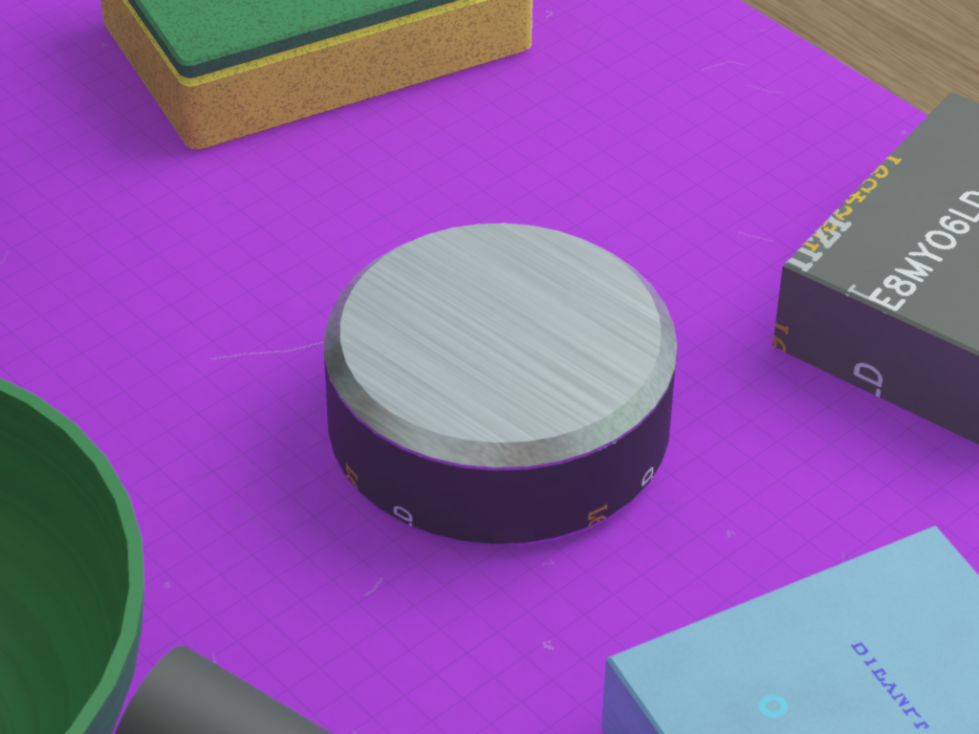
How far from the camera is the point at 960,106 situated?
25.52 inches

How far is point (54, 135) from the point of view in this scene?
2.241 feet

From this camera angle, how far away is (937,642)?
0.518 meters

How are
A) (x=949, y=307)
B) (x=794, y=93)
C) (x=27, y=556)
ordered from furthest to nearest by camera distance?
1. (x=794, y=93)
2. (x=949, y=307)
3. (x=27, y=556)

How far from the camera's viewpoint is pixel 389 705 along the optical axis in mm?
537

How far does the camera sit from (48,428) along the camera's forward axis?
515 mm

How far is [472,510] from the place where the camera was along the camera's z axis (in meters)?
0.558

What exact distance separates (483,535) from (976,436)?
0.128 m

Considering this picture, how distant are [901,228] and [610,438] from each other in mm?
109

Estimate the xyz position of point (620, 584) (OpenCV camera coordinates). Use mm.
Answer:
(31, 51, 563)

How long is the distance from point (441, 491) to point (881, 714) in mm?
116

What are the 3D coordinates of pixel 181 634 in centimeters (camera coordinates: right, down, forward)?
(-7.1, 6.1, 55.1)

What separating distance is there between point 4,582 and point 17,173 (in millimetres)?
171

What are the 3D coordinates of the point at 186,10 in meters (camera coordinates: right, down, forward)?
(-0.085, -0.100, 0.673)

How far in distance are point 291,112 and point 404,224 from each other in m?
0.054

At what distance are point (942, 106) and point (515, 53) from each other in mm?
133

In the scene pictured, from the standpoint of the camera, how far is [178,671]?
385 millimetres

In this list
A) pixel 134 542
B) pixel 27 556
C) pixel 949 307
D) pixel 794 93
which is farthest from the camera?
pixel 794 93

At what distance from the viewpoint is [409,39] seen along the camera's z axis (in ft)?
2.253

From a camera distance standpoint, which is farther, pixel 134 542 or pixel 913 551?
pixel 913 551

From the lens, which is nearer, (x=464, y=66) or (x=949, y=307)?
(x=949, y=307)

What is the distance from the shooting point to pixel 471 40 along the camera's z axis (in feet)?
2.290

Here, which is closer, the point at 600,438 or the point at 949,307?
the point at 600,438
